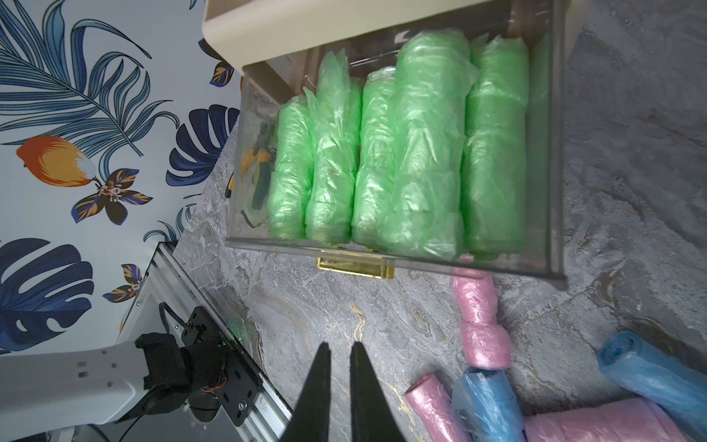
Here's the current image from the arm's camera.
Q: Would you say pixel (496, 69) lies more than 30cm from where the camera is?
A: no
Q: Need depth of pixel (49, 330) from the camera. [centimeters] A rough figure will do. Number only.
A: 47
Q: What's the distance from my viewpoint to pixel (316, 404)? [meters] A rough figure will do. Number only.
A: 0.07
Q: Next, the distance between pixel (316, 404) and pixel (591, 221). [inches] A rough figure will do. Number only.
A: 13
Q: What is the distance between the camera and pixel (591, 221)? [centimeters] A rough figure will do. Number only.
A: 25
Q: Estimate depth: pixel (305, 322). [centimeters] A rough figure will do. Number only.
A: 37
